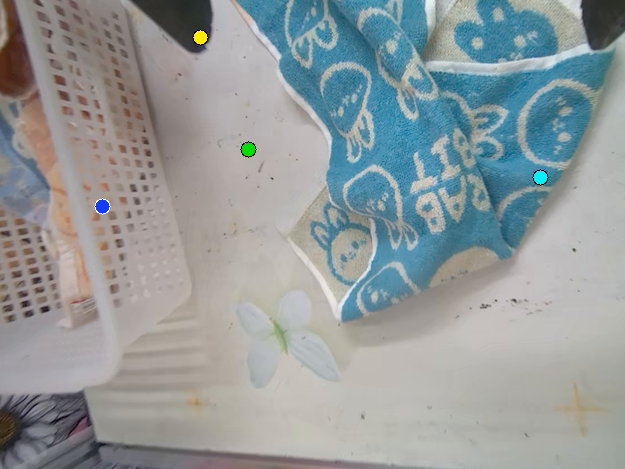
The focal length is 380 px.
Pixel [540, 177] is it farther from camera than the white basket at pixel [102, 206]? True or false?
false
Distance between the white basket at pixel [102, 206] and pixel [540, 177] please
32 centimeters
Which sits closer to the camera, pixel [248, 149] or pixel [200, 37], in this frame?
pixel [200, 37]
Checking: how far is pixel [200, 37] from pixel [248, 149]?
26 centimeters
